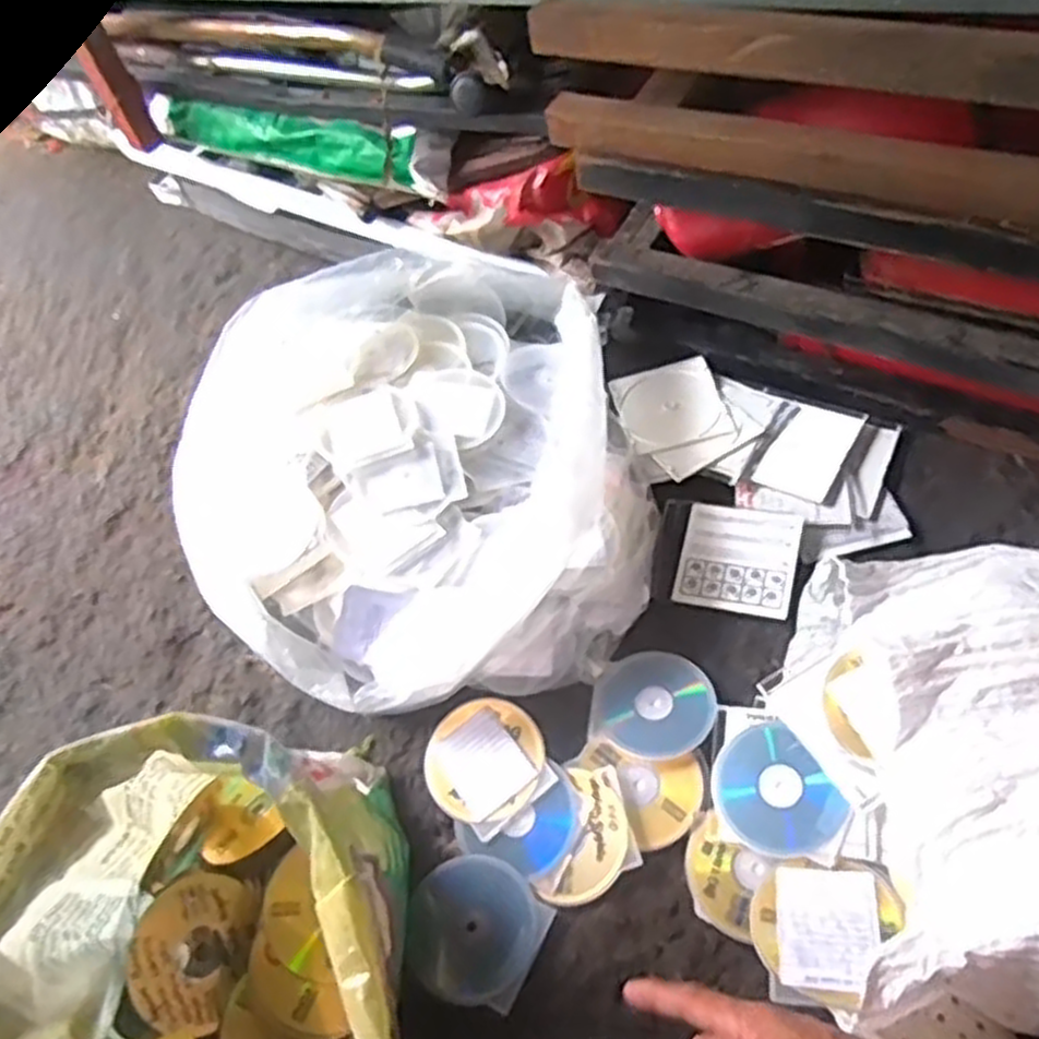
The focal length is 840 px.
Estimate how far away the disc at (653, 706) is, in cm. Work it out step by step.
Edge pixels: (590, 707), (718, 707)
Physical size ~ 12.9 cm
Size in pixels = 718 - 590 = 128 px
Distance = focal length * physical size / size in pixels = 840 * 12.9 / 128 = 84.7 cm
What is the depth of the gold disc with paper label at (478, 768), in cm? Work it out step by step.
Edge pixels: (482, 697), (481, 822)
Physical size ~ 12.5 cm
Size in pixels = sqrt((482 - 481)**2 + (822 - 697)**2) = 125 px
Distance = focal length * physical size / size in pixels = 840 * 12.5 / 125 = 84.0 cm
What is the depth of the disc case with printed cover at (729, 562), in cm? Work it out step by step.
Edge pixels: (679, 551), (796, 572)
Physical size ~ 13.0 cm
Size in pixels = sqrt((796 - 679)**2 + (572 - 551)**2) = 119 px
Distance = focal length * physical size / size in pixels = 840 * 13.0 / 119 = 91.8 cm
